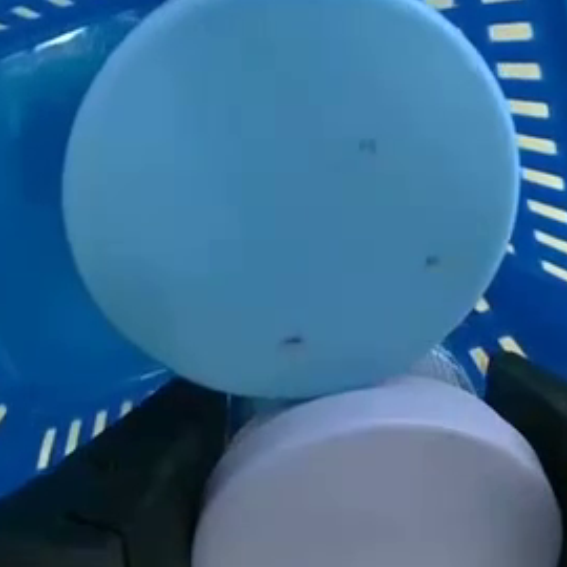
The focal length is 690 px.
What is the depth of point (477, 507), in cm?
7.7
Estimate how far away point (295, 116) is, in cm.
6.2
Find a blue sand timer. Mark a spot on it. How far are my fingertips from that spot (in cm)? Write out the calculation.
Where the fingertips would meet: pixel (371, 392), depth ≈ 10.9 cm
Blue sand timer: pixel (290, 177), depth ≈ 6.4 cm
Forward = object depth - fingertip depth = 6.4 - 10.9 = -4.5 cm
Right of the fingertips ≈ -1.2 cm
Down from the fingertips ≈ -2.8 cm
Straight-line distance = √(forward² + right² + down²) = √((-4.5)² + (-1.2)² + (-2.8)²) = 5.4 cm
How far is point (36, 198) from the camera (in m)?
0.16
